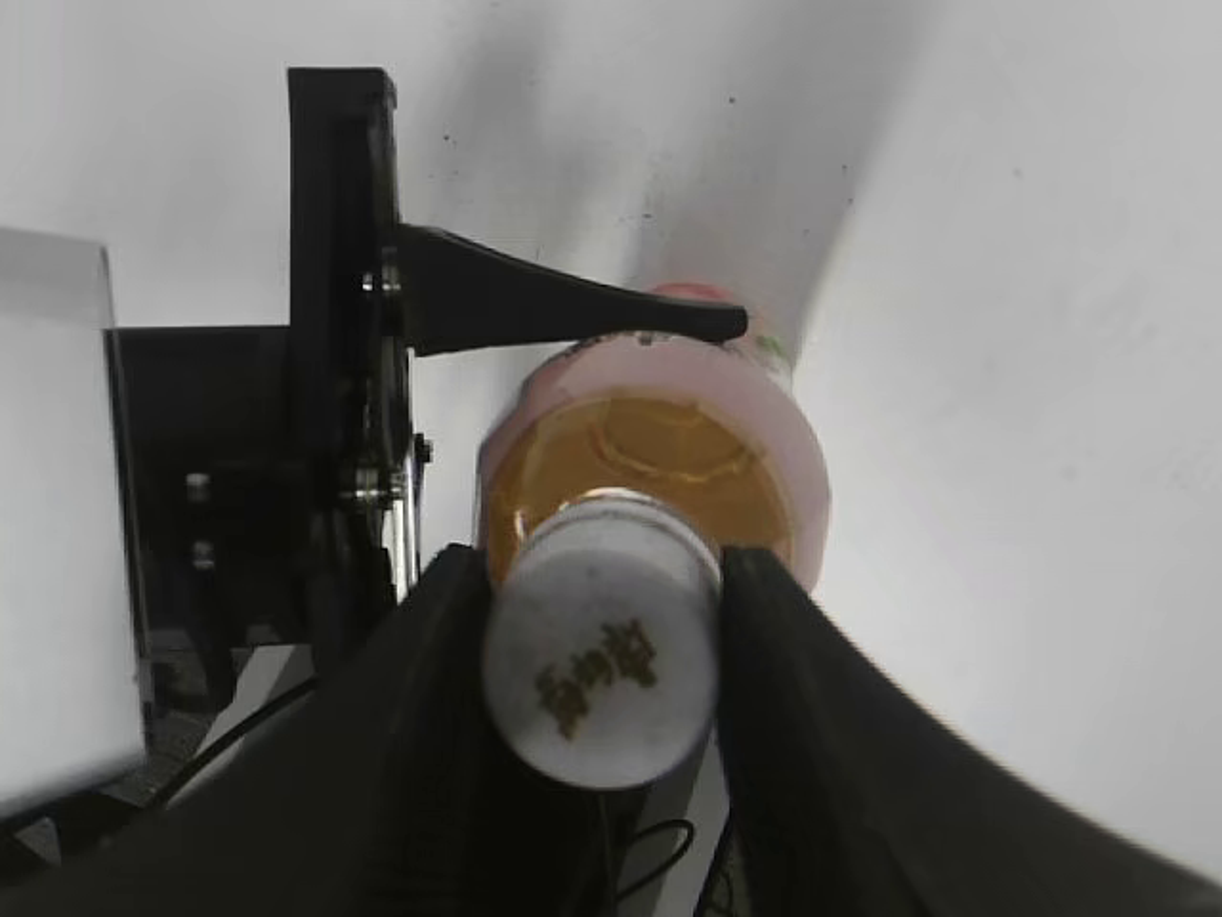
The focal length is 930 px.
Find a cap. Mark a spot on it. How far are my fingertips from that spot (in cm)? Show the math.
Where the fingertips would meet: at (606, 620), depth ≈ 12.1 cm
Cap: at (602, 669), depth ≈ 10.9 cm
Ahead = object depth - fingertip depth = 10.9 - 12.1 = -1.2 cm
Right of the fingertips ≈ 0.0 cm
Down from the fingertips ≈ 0.3 cm
Total distance = sqrt(ahead^2 + right^2 + down^2) = sqrt((-1.2)^2 + 0.0^2 + 0.3^2) = 1.2 cm
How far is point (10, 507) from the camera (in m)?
0.109
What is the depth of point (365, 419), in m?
0.182
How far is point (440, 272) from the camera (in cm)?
17.8
